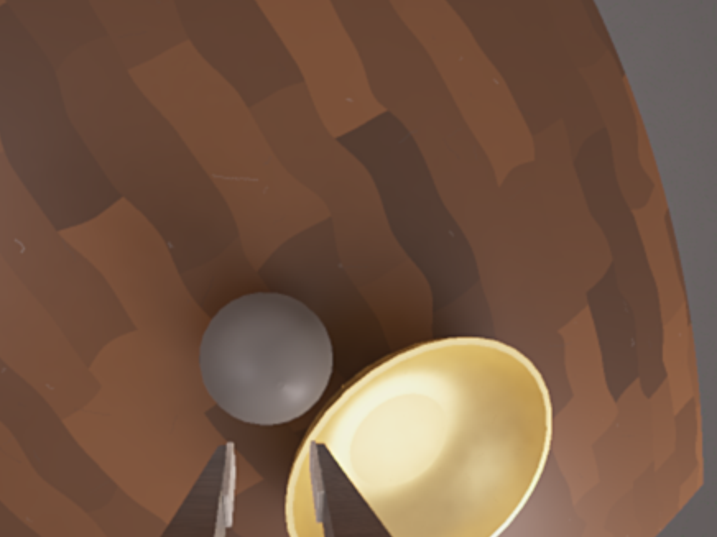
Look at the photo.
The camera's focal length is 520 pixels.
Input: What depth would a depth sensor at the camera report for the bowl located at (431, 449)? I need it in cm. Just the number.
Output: 29
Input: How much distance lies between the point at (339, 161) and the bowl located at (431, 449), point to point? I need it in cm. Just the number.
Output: 17
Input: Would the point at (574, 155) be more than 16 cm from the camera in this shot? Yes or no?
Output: Yes
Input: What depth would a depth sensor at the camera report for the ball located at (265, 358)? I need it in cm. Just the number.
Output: 19
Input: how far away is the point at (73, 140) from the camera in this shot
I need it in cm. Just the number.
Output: 20
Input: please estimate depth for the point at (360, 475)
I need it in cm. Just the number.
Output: 28
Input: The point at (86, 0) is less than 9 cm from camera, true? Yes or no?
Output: No
